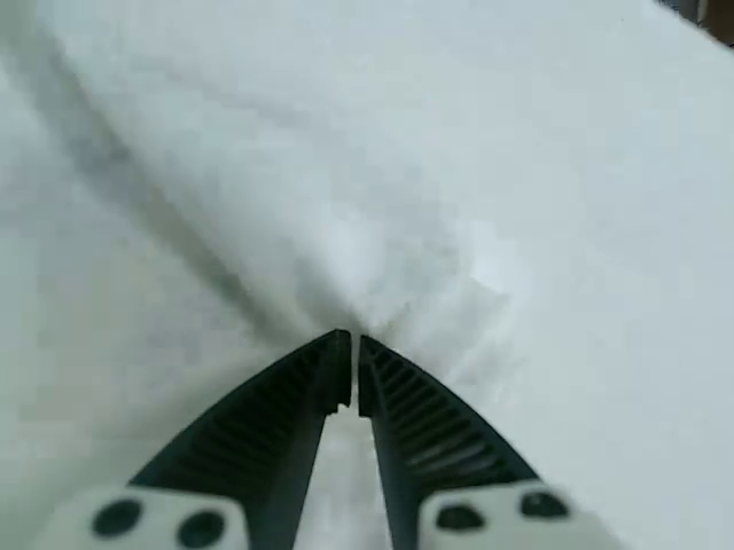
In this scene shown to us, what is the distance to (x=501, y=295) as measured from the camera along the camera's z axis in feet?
0.74

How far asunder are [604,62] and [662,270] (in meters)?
0.11

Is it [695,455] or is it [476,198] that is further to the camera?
[695,455]

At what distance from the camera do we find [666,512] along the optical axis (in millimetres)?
260

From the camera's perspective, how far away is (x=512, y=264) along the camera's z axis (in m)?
0.23

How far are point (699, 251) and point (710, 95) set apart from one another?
8.5 cm

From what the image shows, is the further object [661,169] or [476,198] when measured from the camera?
[661,169]

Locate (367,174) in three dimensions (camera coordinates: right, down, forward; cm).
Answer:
(-0.5, -3.9, 20.0)

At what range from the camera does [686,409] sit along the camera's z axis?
26.7 centimetres

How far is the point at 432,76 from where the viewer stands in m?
0.21

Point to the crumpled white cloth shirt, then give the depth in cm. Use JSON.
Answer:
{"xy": [380, 160], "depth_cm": 20.3}

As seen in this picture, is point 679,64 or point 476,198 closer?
point 476,198

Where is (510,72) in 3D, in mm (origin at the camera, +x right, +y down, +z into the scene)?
(58, -89, 229)

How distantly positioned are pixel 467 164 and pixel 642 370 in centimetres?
13.7

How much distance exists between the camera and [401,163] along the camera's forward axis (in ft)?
0.68

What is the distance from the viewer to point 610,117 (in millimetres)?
251

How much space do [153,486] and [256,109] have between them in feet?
0.46

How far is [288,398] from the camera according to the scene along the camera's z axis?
0.11 meters
